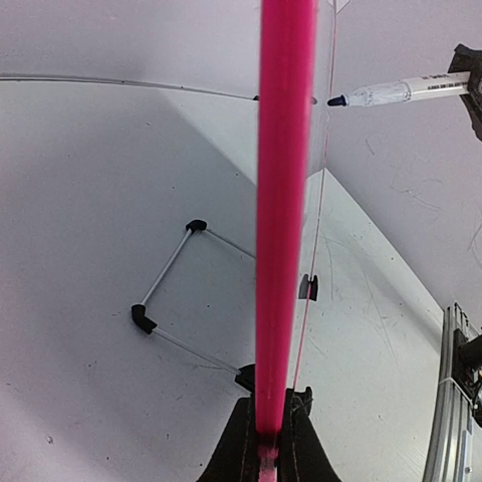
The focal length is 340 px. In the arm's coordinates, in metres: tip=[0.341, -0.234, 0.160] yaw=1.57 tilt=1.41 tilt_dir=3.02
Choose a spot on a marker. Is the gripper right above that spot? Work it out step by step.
Marker: at (391, 93)
Going straight down, the gripper lands at: (120, 470)
Gap right in the image ≈ -0.003 m
Gap up in the image ≈ 0.092 m
Image right, in the arm's axes = (cos(yaw), sin(yaw)) = (cos(1.57), sin(1.57)) = (0.001, 1.000)
Image up, in the arm's axes = (-sin(yaw), cos(yaw)) = (-1.000, 0.001)
Move = gap right * image right + gap up * image up = -0.003 * (0.001, 1.000) + 0.092 * (-1.000, 0.001) = (-0.092, -0.003) m
Goal = tip + move = (0.341, -0.234) + (-0.092, -0.003) = (0.249, -0.237) m
Length of the move = sqrt((-0.092)^2 + (-0.003)^2) = 0.092 m
Lined up (within 0.02 m)? 0.092 >= 0.02, so no
